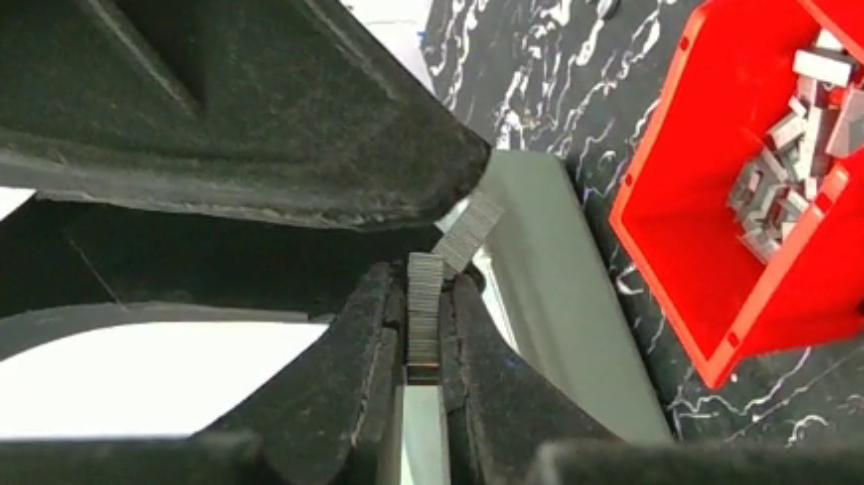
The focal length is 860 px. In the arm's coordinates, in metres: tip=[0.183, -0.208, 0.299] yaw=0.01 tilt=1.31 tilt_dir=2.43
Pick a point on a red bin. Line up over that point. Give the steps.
Red bin: pixel (694, 160)
Spot straight below the gripper: right of the image
Gap right in the image ≈ -0.253 m
Gap up in the image ≈ -0.029 m
Image right, in the arm's axes = (cos(yaw), sin(yaw)) = (cos(0.01), sin(0.01)) = (1.000, 0.010)
Image up, in the arm's axes = (-sin(yaw), cos(yaw)) = (-0.010, 1.000)
Move = gap right * image right + gap up * image up = -0.253 * (1.000, 0.010) + (-0.029) * (-0.010, 1.000) = (-0.253, -0.032) m
Goal = tip + move = (0.183, -0.208) + (-0.253, -0.032) = (-0.070, -0.240) m
Distance to move = sqrt((-0.253)^2 + (-0.032)^2) = 0.255 m
Already lined up (within 0.02 m)? 0.255 >= 0.02, so no
